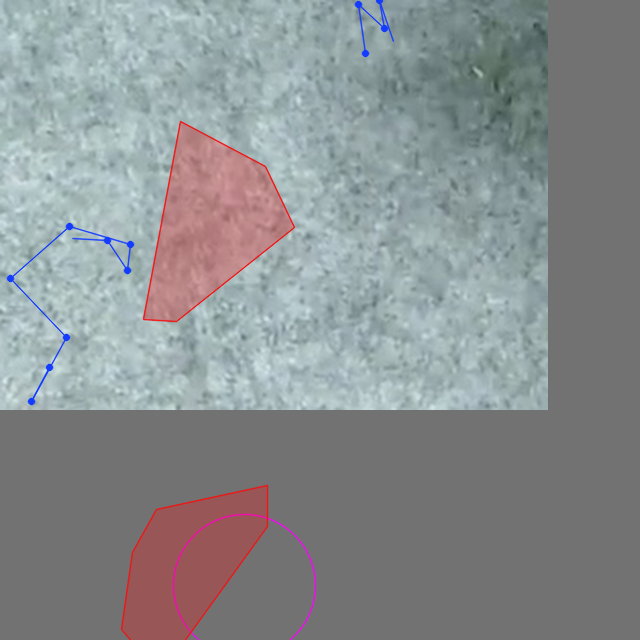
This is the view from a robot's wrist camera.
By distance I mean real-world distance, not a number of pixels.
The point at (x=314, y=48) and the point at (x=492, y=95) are four centimetres apart.
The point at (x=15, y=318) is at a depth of twenty-three centimetres.
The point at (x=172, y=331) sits twenty-two centimetres from the camera.
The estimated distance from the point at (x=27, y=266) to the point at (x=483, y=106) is twelve centimetres.
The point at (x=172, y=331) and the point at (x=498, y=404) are eight centimetres apart.
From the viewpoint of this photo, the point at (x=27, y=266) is twenty-three centimetres away.
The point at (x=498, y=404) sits twenty-one centimetres from the camera.
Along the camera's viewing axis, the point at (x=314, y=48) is twenty-two centimetres out.
